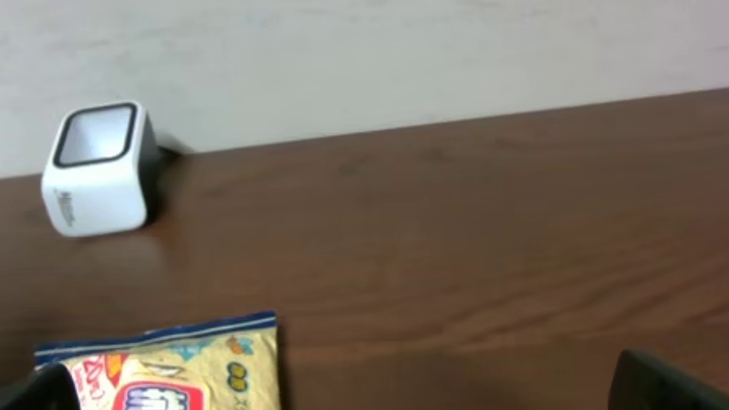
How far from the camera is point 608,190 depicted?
0.463m

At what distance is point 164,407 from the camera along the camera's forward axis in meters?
0.234

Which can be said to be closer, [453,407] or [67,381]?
[67,381]

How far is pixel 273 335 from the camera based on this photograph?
1.051 feet

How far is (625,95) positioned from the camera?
2.046 ft

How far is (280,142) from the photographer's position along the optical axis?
621 millimetres

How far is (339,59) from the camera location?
1.884 ft

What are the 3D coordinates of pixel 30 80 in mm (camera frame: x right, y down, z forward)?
(-364, -135, 555)

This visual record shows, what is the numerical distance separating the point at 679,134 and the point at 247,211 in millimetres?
429

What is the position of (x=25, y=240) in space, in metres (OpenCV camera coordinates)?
(-0.325, 0.034, 0.487)

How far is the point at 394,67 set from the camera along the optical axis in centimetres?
58.4

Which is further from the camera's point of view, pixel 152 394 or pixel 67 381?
pixel 152 394

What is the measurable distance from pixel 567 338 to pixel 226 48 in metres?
0.434

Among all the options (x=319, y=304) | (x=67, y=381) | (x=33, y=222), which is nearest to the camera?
(x=67, y=381)

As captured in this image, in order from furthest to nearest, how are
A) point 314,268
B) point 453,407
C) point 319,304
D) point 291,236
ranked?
point 291,236 → point 314,268 → point 319,304 → point 453,407

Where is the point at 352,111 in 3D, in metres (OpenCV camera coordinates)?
(-0.015, -0.106, 0.606)

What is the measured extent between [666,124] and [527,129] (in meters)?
0.136

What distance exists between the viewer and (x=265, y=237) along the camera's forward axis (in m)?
0.450

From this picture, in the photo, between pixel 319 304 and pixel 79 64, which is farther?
pixel 79 64

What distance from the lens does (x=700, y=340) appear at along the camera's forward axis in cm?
31.3

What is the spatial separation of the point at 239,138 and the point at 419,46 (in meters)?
0.226

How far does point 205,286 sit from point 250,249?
0.053 metres

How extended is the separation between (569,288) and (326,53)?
350 millimetres
